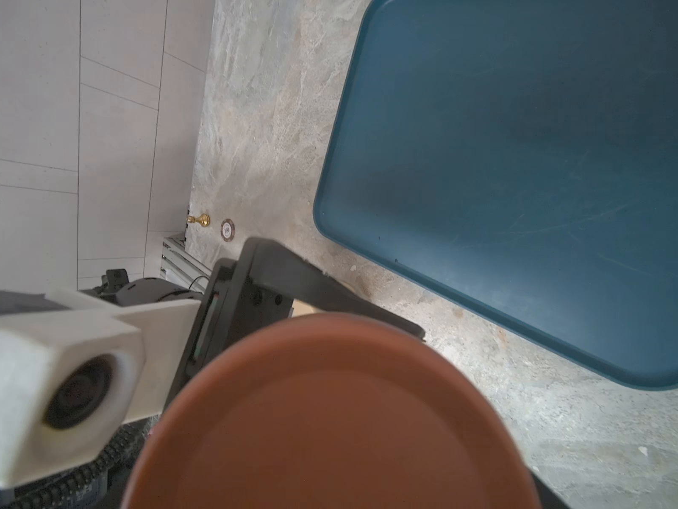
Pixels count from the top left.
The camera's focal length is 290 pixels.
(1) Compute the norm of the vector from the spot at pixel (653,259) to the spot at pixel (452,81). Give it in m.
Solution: Best guess: 0.224m.
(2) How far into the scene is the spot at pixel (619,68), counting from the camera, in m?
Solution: I'd say 0.239m.
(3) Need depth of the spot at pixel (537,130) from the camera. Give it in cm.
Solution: 26.7cm.
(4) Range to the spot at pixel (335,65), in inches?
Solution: About 15.2in.
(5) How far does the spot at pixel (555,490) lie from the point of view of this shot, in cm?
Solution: About 27.0cm from the camera.
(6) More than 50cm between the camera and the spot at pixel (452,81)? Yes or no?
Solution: no
